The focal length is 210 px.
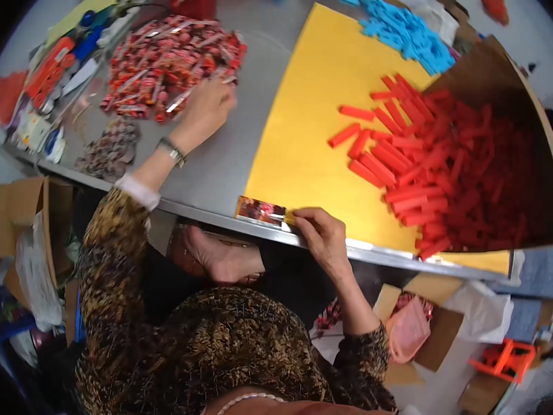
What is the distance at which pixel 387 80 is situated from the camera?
1.464 ft

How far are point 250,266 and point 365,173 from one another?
0.33 meters

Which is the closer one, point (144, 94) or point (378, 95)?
point (144, 94)

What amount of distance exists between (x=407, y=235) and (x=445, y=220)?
117mm

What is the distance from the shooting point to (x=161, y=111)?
355mm

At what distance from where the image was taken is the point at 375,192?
0.41 metres

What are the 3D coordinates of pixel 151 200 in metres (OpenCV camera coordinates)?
(-0.175, -0.010, 0.260)

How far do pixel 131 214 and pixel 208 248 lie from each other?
0.25 meters

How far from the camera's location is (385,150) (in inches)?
15.85

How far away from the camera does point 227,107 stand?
1.038 feet

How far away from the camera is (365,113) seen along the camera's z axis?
42.1cm

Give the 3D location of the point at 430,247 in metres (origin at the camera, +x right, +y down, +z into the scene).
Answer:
(0.347, 0.089, 0.385)

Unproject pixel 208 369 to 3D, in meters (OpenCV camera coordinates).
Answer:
(-0.080, 0.183, 0.182)

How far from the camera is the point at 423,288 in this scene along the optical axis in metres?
0.68

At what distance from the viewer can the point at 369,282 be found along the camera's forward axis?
716 millimetres

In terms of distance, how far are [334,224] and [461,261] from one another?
0.43 m

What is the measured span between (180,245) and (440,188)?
0.64 metres

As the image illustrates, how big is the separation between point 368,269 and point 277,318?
498mm

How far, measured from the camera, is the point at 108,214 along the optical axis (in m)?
0.21
